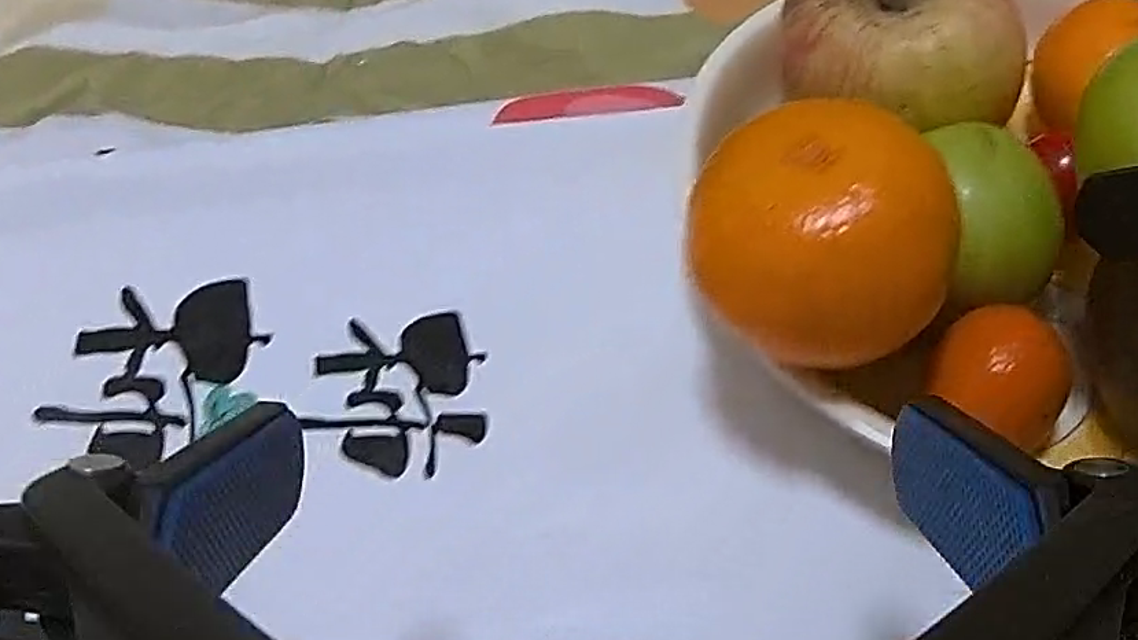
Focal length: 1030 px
(1) Versus the printed cloth near x=472, y=271, is the large orange near x=822, y=230 further right or further left in the image?
Solution: Right.
(2) Is the large orange near x=822, y=230 too wide for the fingers, given they open to 3 cm? Yes or no?
Solution: Yes.
(3) The printed cloth near x=472, y=271 is the goal; which way does the large orange near x=822, y=230 move relative to the camera: farther or closer?
Solution: Farther.
